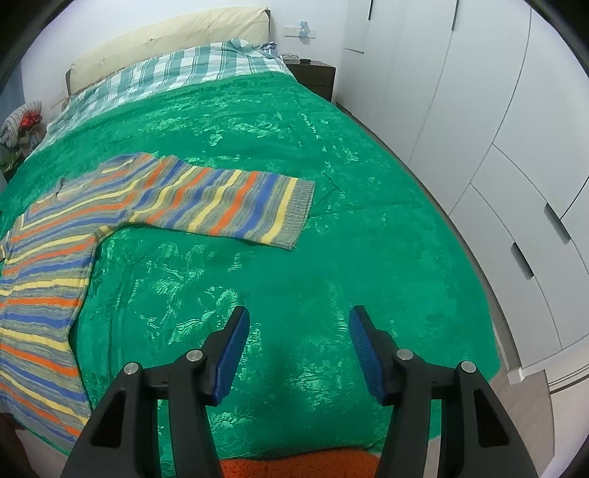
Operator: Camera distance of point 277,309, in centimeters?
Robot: I'd estimate 18.6 cm.
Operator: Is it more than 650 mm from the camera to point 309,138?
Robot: No
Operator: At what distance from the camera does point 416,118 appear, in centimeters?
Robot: Roughly 90.1 cm from the viewpoint.
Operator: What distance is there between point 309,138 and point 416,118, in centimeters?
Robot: About 96.1 cm.
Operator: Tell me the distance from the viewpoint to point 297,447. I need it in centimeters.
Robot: Approximately 12.3 cm.
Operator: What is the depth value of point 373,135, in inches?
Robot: That's 52.5 in.
